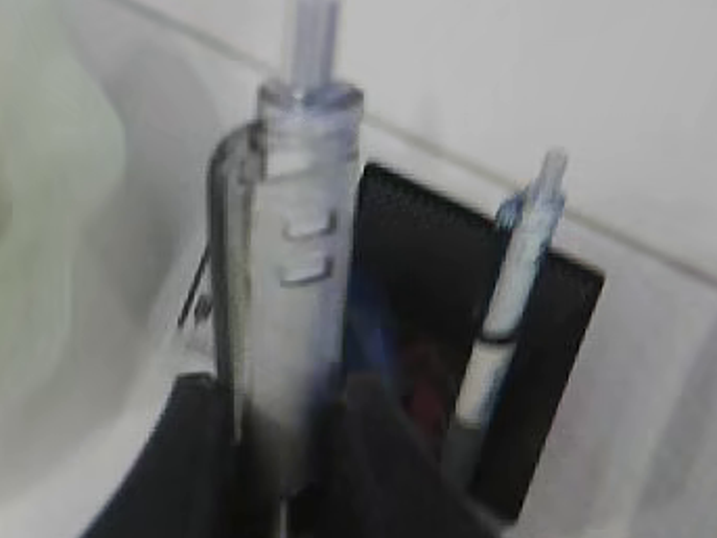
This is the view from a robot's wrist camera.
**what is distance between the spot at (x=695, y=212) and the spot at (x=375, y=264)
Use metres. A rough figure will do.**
0.16

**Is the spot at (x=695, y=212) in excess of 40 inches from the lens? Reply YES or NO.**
NO

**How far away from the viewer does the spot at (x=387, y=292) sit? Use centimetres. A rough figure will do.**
33

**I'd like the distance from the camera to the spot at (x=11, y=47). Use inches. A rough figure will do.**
14

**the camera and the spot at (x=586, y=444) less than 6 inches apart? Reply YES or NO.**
NO

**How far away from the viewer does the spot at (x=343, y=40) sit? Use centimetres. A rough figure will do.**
43

